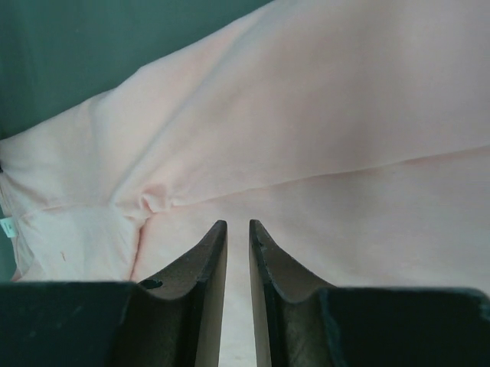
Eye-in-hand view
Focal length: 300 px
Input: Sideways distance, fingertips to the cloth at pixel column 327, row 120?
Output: My estimate is 1.8 inches right.
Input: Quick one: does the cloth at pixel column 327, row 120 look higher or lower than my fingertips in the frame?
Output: The cloth at pixel column 327, row 120 is higher in the frame.
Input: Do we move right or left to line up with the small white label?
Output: Left.
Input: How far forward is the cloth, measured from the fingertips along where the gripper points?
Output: 1.7 inches along the approach axis.
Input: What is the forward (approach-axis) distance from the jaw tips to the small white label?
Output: About 4.5 inches along the axis.
